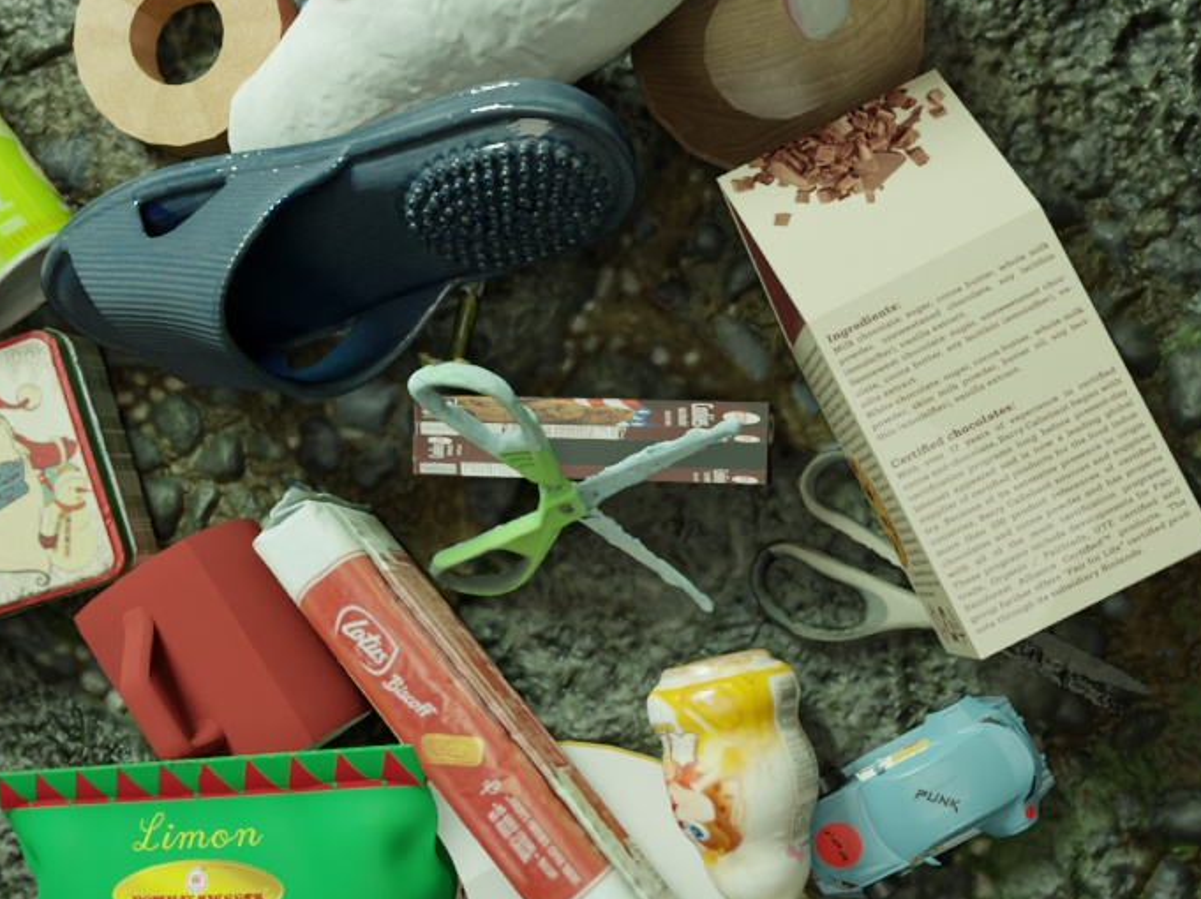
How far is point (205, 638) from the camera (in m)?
0.617
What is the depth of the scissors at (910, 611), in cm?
65.5
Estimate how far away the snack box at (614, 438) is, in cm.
66.0
